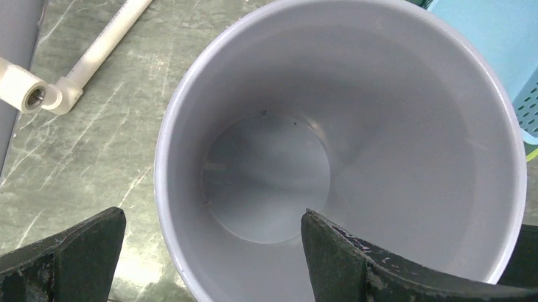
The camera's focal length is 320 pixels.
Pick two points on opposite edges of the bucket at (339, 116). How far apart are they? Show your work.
True span ≈ 24.4 cm
Opposite edges: (162, 229), (505, 94)
Span in the image = sqrt((505 - 162)^2 + (229 - 94)^2) = 369 px
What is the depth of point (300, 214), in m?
0.483
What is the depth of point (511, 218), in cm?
21.1
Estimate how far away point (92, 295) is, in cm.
11.4
